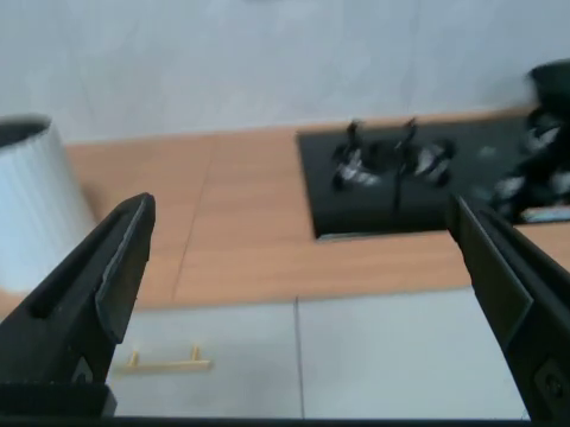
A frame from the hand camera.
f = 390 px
**Can you measure the point at [42, 399] to the point at [476, 369] (inches)? No need to be exact.**
28

**In this image, is the point at [401, 70] over 20 in away from the camera? (Y/N)**
Y

**Let me check the distance from the point at [401, 70] to the point at [356, 303]. Report lengths in inches. No need to be exact.**
26

**In this picture, how far from the camera is the point at [42, 399] (inches)? No need to be exact.**
3

**What distance is the point at [476, 369] from the camera at (inches)? No need to be exact.**
25

**So how far away from us is the point at [356, 303] in this picture (inches)? No need to be exact.**
20

